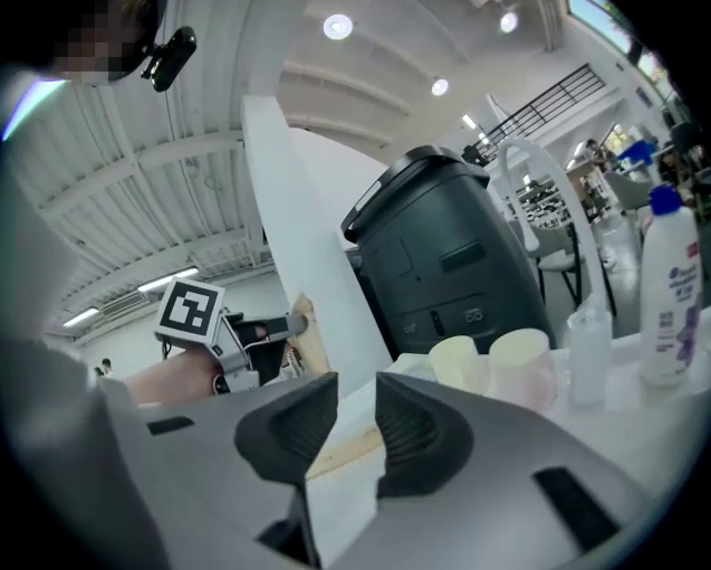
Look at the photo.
Depth check: is the point at (450, 247) in front of the point at (342, 355) from the camera's point of view?
Yes.
Depth ordering question: the point at (493, 281) in front of the point at (256, 279) relative to the camera?
Yes.
Report the point-to-point distance between the point at (342, 355) and the point at (493, 281). In millimeters, please. No need to be exact.
503
